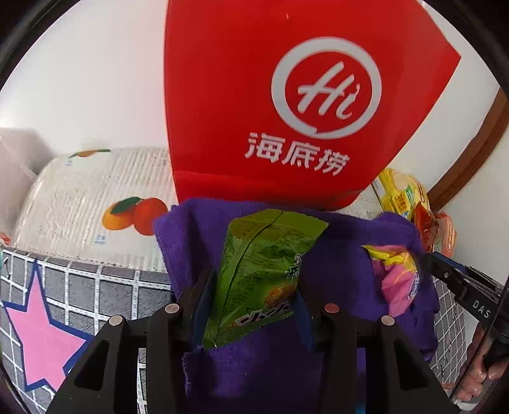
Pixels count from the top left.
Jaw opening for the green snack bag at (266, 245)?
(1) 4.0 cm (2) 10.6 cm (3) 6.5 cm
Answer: 1
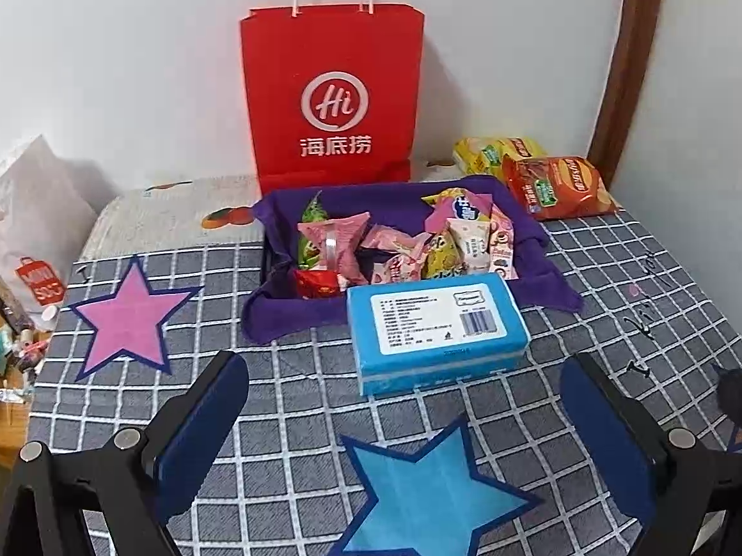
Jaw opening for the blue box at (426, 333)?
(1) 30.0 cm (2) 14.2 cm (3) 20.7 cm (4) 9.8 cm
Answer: 4
